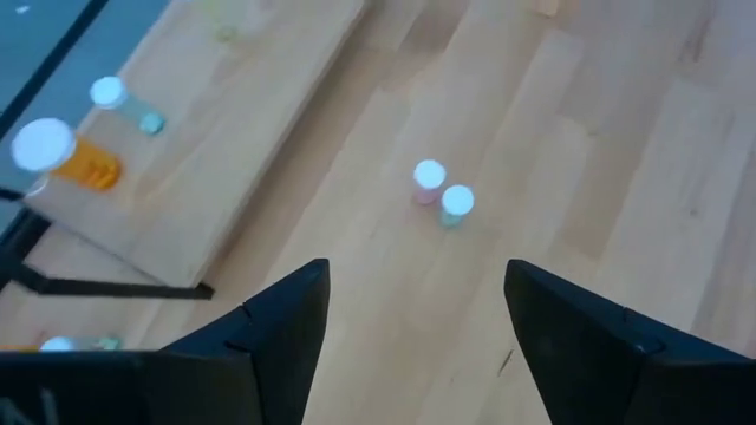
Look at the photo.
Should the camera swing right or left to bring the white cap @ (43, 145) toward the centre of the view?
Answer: left
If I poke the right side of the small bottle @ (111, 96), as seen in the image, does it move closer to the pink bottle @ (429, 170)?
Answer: no
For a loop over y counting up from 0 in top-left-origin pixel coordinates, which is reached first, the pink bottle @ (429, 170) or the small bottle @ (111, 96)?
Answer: the small bottle
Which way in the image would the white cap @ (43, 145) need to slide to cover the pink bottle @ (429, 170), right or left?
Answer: right
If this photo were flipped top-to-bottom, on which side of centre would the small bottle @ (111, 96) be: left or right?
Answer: left
